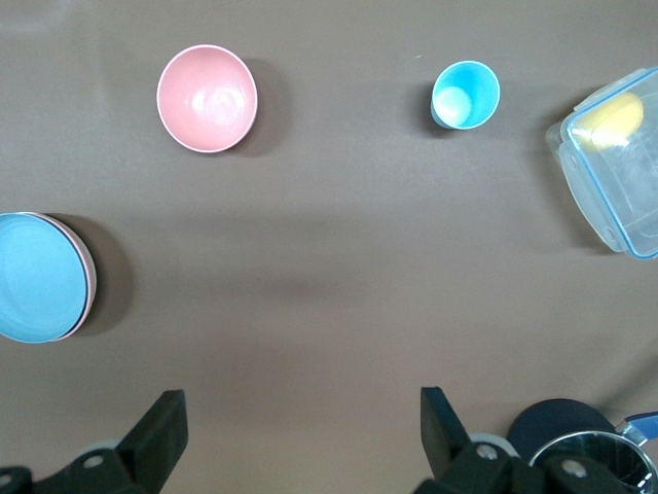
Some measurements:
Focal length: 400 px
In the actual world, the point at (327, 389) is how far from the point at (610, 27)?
Somewhere around 63 centimeters.
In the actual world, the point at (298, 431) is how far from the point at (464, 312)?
Somewhere around 33 centimeters.
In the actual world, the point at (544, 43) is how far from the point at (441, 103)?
Somewhere around 15 centimeters.
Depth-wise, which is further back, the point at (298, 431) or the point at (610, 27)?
It's the point at (298, 431).
